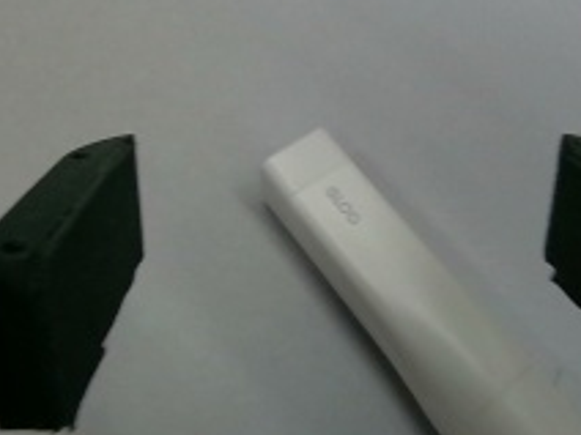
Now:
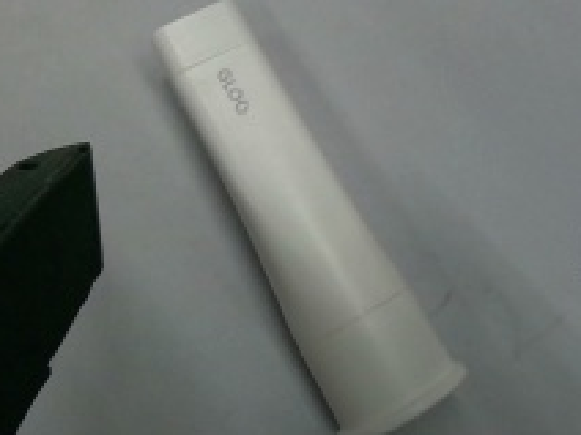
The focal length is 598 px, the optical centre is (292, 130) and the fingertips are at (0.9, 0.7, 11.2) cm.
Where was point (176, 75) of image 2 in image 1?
[287, 196]
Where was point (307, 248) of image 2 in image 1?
[437, 340]
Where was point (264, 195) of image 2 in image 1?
[384, 297]
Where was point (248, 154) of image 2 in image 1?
[365, 259]
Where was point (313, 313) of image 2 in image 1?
[457, 397]
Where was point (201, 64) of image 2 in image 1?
[309, 185]
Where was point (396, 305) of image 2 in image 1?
[527, 380]
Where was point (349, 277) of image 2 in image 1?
[479, 361]
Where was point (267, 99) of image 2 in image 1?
[375, 210]
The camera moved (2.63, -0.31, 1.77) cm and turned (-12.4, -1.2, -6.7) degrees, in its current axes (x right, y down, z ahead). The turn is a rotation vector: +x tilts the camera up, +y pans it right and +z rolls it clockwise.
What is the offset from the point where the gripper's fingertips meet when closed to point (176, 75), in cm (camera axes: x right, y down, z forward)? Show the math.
Match in image 1: (287, 196)
Lens distortion: small
Corrected for the turn = (287, 196) rotated by (12.4, 1.2, 6.7) degrees = (299, 66)
Disparity in x = 299 − 176 = 123 px
Pixels from centre = 299 − 292 = 7 px
Depth = (focal length × move right − pixels from centre × move ahead) / disparity = (598 × 2.63 − 7 × 1.77) / 123 = (1572.74 − 12.39) / 123 = 1560.35 / 123 = 12.7 cm
Right of the camera = (x − centre x) × depth / focal length = (176 − 292) × 12.7 / 598 = -2.5 cm
Down from the camera = (y − centre y) × depth / focal length = (75 − 130) × 12.7 / 598 = -1.2 cm
From the fingertips = (right, down, depth) − fingertips = (-2.5, -1.2, 12.7) − (0.9, 0.7, 11.2) = (-3.4, -1.9, 1.5) cm
If I closed now, would that point be between the fingertips? no
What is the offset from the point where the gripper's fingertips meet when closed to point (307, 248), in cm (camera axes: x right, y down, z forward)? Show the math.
Match in image 1: (437, 340)
Lens distortion: small
Corrected for the turn = (437, 340) rotated by (12.4, 1.2, 6.7) degrees = (425, 219)
Disparity in x = 425 − 307 = 118 px
Pixels from centre = 425 − 292 = 133 px
Depth = (focal length × move right − pixels from centre × move ahead) / disparity = (598 × 2.63 − 133 × 1.77) / 118 = (1572.74 − 235.41) / 118 = 1337.33 / 118 = 11.3 cm
Right of the camera = (x − centre x) × depth / focal length = (307 − 292) × 11.3 / 598 = 0.3 cm
Down from the camera = (y − centre y) × depth / focal length = (248 − 130) × 11.3 / 598 = 2.2 cm
From the fingertips = (right, down, depth) − fingertips = (0.3, 2.2, 11.3) − (0.9, 0.7, 11.2) = (-0.6, 1.5, 0.1) cm
If I closed now, would that point be between the fingertips? maybe
